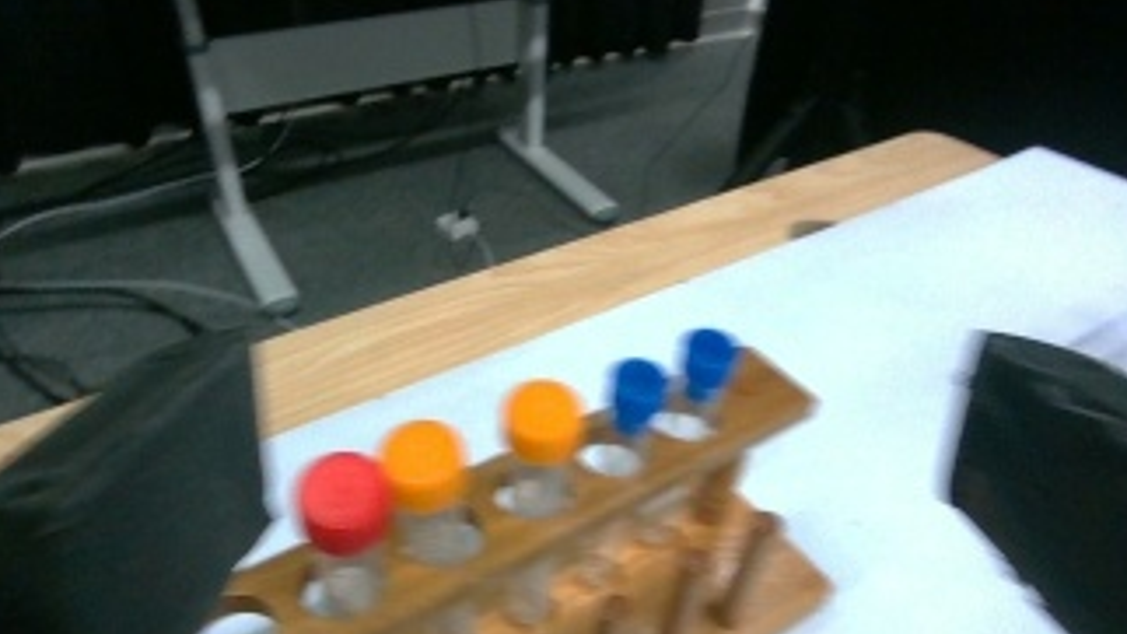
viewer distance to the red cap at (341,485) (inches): 6
